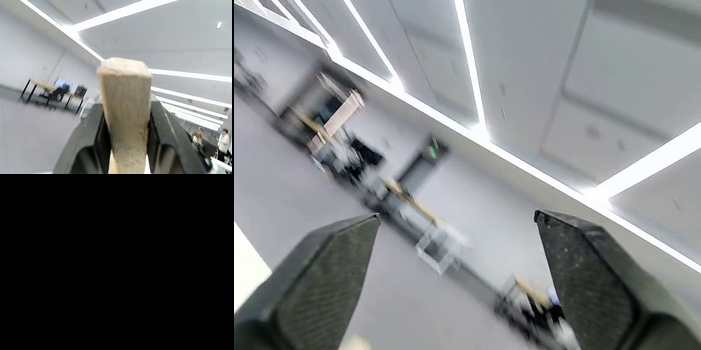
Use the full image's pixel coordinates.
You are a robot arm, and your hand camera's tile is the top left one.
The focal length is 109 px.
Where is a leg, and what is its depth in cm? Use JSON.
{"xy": [124, 83], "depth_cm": 5.5}
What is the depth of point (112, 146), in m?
0.07
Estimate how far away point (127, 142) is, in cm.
6.9
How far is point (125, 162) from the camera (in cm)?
7.8
